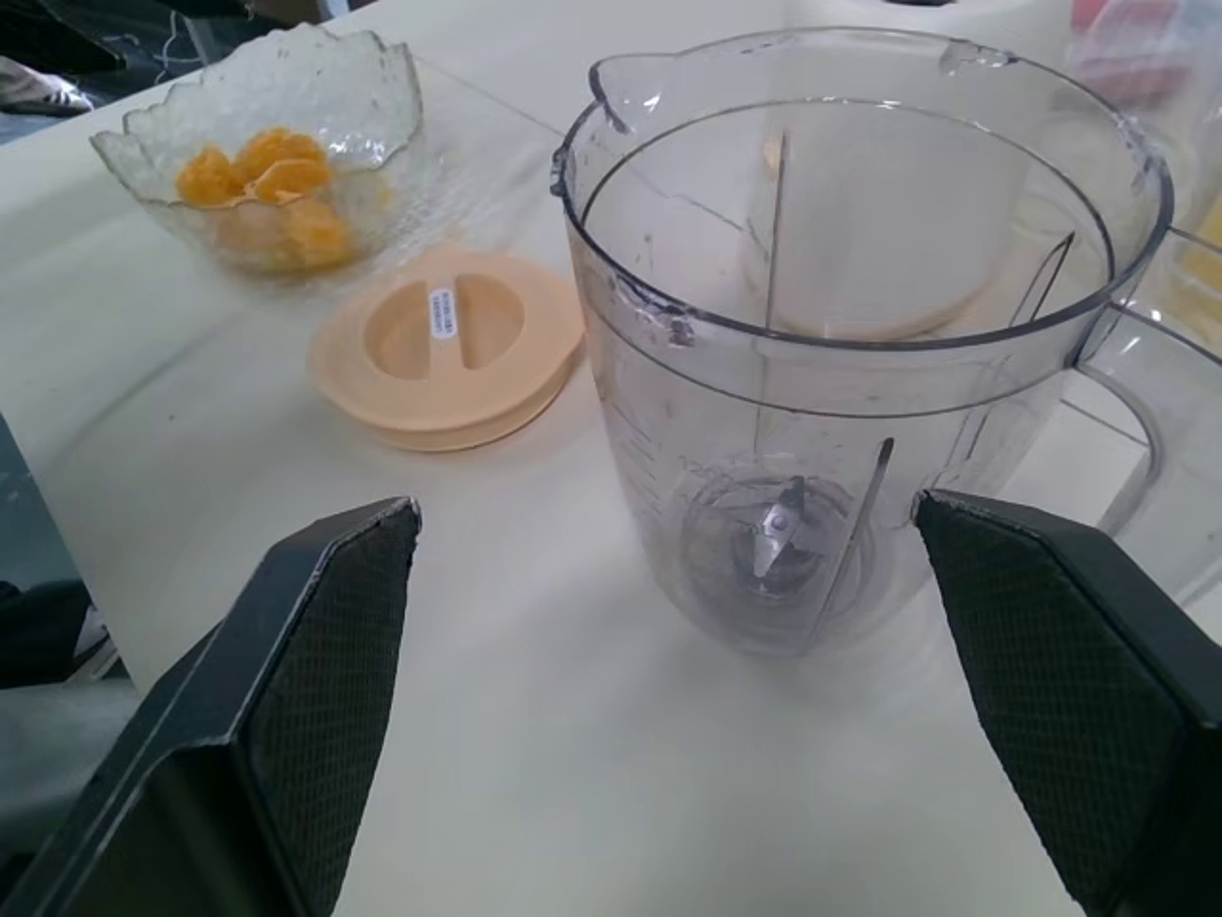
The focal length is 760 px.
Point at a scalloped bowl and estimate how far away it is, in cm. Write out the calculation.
Location: (346, 90)
Edge pixels: (169, 228), (417, 86)
Apparent size = √((417 − 169)² + (228 − 86)²) = 286 px
Actual size ≈ 17.0 cm
Depth = focal length × actual size ÷ apparent size = 760 × 17.0 ÷ 286 = 45.2 cm
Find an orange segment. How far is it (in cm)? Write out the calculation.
Location: (273, 144)
Edge pixels: (236, 162), (313, 140)
Apparent size = √((313 − 236)² + (162 − 140)²) = 80 px
Actual size ≈ 4.7 cm
Depth = focal length × actual size ÷ apparent size = 760 × 4.7 ÷ 80 = 44.6 cm
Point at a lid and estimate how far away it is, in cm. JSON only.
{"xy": [451, 352], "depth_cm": 35.0}
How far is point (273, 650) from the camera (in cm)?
6.1
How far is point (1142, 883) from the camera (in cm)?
6.2
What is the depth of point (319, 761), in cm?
6.6
